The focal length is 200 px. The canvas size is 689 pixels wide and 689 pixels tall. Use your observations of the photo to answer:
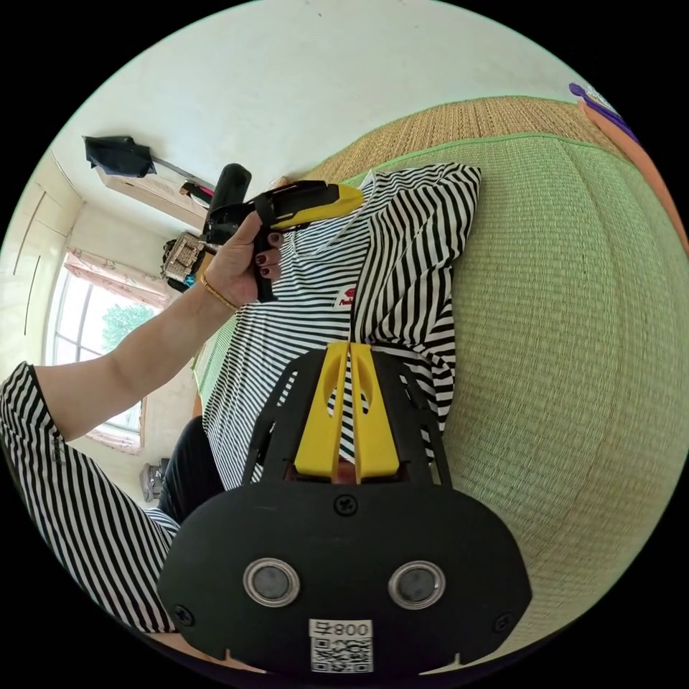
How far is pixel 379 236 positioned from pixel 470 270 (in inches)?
5.91

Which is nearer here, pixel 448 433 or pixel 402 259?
pixel 448 433

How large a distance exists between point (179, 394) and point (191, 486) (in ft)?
11.722

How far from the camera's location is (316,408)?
0.079m

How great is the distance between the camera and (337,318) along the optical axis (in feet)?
0.897

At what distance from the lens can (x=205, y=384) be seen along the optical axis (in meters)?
0.714

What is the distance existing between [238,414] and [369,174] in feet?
1.923

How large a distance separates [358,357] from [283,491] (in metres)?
0.076

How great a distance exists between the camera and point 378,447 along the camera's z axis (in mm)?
66

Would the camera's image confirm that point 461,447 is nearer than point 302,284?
Yes

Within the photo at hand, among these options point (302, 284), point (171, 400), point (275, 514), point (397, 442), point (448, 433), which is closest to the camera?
point (275, 514)

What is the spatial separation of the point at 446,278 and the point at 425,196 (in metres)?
0.135

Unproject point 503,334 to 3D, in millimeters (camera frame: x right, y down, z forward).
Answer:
(126, -12, 133)

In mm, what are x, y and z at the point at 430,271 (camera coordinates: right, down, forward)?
(82, -76, 180)

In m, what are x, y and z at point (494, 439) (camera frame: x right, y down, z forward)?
(0.109, 0.067, 0.116)

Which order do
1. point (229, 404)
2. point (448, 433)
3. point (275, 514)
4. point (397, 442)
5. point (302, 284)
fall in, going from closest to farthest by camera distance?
1. point (275, 514)
2. point (397, 442)
3. point (448, 433)
4. point (302, 284)
5. point (229, 404)

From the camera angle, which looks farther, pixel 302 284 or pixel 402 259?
pixel 302 284

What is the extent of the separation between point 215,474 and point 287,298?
54.2 cm

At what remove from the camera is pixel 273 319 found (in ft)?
1.380

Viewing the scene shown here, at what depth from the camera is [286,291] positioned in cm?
41.2

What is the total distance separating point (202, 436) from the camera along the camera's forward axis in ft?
1.739

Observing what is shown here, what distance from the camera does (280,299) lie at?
42.3 cm

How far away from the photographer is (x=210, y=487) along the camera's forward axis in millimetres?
434
